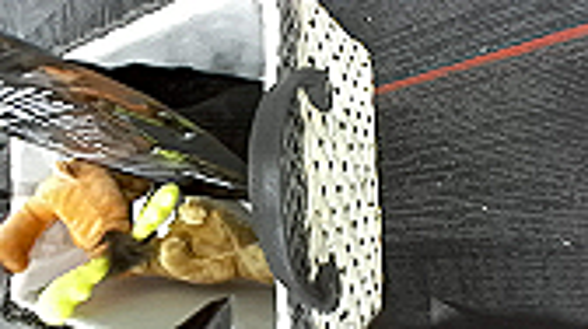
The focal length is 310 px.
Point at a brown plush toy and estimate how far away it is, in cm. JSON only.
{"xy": [208, 253], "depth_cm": 30.9}
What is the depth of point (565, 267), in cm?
24.2
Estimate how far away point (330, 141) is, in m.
0.226
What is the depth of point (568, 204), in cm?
24.2
